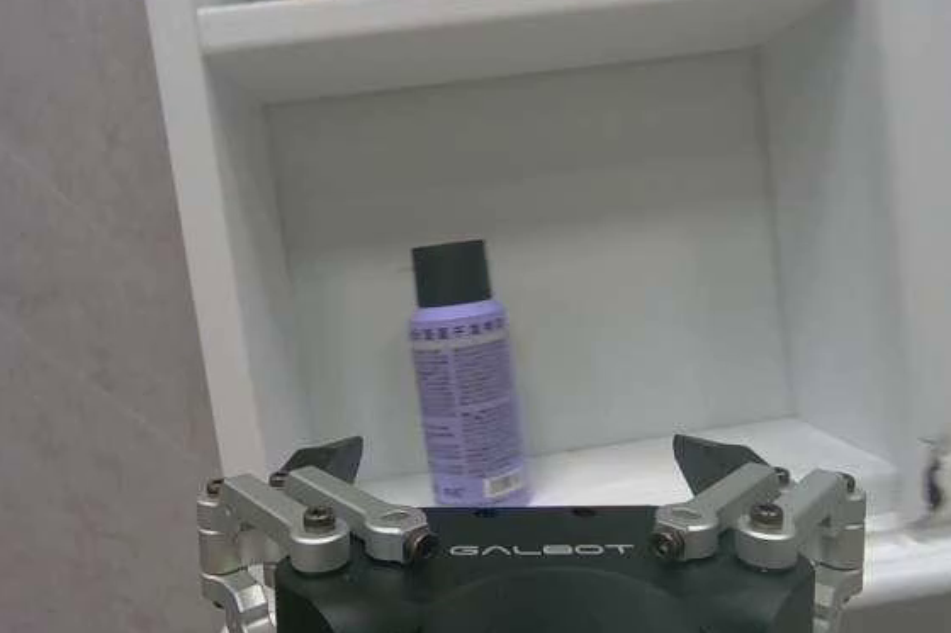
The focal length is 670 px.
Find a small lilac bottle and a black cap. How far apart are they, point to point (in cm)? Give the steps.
Small lilac bottle: at (457, 324), depth ≈ 27.3 cm
Black cap: at (450, 270), depth ≈ 27.5 cm
Offset in the image plane ≈ 2.2 cm
Depth offset = 27.5 - 27.3 = 0.2 cm
Total distance = sqrt(offset in the image plane^2 + depth offset^2) = sqrt(2.2^2 + 0.2^2) = 2.2 cm
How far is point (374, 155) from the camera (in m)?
0.329
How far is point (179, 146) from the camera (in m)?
0.245
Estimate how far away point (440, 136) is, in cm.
33.1
